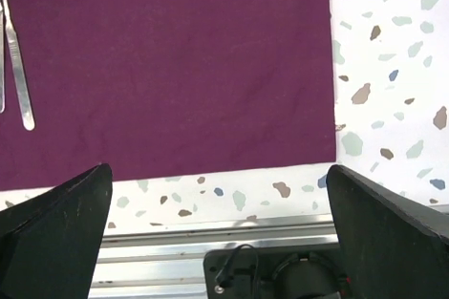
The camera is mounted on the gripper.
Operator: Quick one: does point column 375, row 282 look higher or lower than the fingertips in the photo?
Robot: In the photo, point column 375, row 282 appears lower than the fingertips.
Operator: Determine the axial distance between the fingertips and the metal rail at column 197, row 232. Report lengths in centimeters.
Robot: About 8 cm, forward only.
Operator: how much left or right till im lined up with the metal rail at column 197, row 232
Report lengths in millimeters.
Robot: Something like 25 mm to the left.
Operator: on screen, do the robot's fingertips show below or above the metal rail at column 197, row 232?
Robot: In the image, the robot's fingertips are above the metal rail at column 197, row 232.
